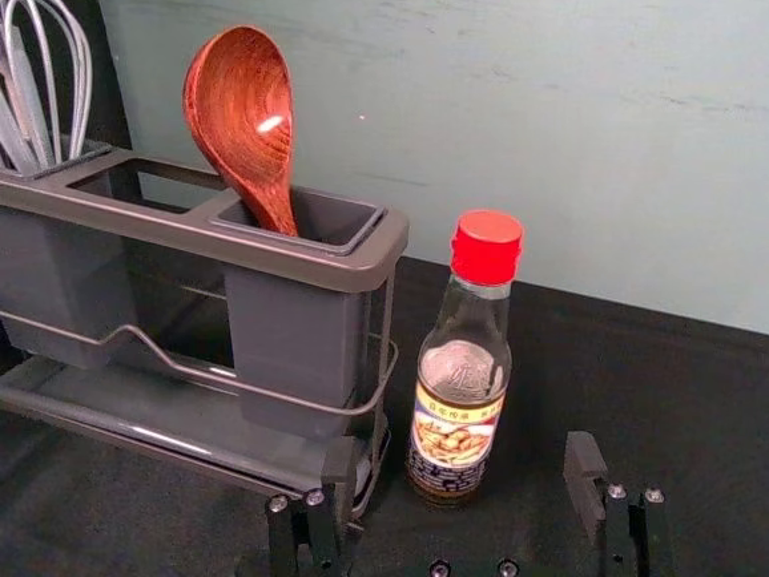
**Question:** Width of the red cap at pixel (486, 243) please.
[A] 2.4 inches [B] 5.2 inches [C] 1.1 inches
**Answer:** [C] 1.1 inches

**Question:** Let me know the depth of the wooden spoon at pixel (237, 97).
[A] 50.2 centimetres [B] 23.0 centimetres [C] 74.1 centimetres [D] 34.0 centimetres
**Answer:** [B] 23.0 centimetres

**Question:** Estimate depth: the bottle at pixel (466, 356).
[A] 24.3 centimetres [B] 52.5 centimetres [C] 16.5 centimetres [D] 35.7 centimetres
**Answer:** [A] 24.3 centimetres

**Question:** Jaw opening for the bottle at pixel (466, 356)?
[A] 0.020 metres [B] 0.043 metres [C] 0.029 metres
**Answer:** [B] 0.043 metres

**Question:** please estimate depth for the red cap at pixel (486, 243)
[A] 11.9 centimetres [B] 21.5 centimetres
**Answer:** [B] 21.5 centimetres

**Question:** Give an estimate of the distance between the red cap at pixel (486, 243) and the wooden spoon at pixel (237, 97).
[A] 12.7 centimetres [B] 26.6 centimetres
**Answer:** [A] 12.7 centimetres

